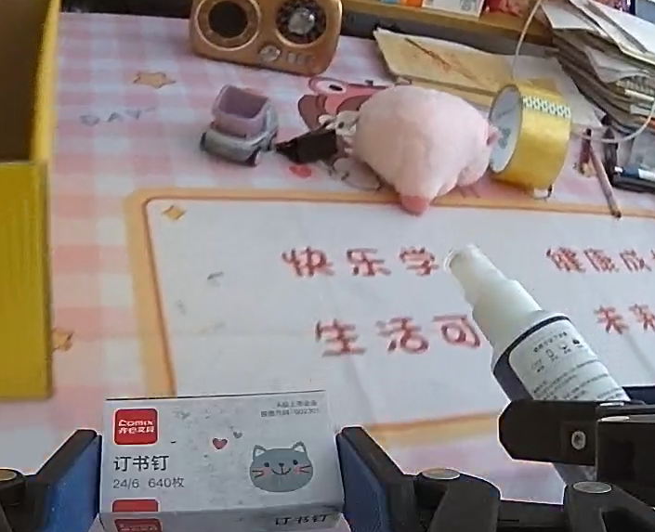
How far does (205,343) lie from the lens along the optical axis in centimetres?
33.5

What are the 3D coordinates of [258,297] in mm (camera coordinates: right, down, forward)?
(-37, 17, 373)

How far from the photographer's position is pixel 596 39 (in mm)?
774

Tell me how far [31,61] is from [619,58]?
64.8 centimetres

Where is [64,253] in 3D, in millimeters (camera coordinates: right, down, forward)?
(-144, -7, 364)

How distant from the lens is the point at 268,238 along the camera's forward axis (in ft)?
1.377

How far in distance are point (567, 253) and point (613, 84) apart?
357 millimetres

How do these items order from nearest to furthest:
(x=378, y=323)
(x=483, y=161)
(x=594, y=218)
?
(x=378, y=323), (x=483, y=161), (x=594, y=218)

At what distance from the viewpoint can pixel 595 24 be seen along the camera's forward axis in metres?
0.772

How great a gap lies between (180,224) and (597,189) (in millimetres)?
393

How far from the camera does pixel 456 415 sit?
13.26 inches

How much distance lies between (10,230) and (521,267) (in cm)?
34.0

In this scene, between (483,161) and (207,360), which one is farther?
(483,161)

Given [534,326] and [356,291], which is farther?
[356,291]

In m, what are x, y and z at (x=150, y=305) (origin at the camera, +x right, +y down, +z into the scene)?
(-0.090, 0.021, 0.347)

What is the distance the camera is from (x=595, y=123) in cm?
73.1

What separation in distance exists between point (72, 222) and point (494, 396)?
0.257 meters

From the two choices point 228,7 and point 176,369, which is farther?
point 228,7

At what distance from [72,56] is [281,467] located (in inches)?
21.82

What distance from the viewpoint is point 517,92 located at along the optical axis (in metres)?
0.523

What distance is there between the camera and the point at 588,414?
17.6 cm

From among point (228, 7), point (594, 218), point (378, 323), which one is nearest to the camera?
point (378, 323)

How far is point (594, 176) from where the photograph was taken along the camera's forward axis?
0.624 m
